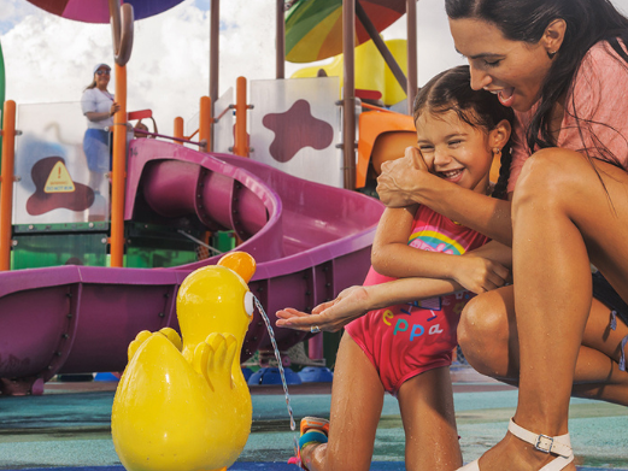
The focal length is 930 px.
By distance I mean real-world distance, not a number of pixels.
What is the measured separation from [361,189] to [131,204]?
2.71 metres

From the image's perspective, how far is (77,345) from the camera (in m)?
5.95

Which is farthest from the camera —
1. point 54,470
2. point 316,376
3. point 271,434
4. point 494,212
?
point 316,376

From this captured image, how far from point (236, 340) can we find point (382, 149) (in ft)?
29.6

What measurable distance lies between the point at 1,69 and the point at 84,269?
20.4ft

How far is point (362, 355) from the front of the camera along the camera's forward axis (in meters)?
2.25

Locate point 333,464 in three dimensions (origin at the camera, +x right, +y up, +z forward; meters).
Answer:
(0.05, -0.54, 2.21)

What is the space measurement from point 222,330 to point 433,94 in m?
0.82

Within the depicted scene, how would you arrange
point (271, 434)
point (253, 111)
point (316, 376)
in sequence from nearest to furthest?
point (271, 434)
point (316, 376)
point (253, 111)

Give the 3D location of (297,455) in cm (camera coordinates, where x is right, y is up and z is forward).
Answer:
(-5, -68, 288)

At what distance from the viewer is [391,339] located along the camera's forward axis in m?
2.19

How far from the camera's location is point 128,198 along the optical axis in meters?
9.28

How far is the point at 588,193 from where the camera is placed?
5.55 feet

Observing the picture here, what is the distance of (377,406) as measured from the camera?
2247 mm

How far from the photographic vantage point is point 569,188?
1.69 m

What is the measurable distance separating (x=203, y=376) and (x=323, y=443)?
850mm

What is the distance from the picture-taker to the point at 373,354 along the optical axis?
224 cm

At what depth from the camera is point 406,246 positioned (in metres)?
2.14

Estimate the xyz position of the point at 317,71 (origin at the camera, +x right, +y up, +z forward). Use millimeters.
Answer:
(78, 3451, 19489)

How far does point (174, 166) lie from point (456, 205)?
7.56 metres

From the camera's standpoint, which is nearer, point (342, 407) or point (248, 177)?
point (342, 407)

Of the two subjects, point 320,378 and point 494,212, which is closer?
point 494,212
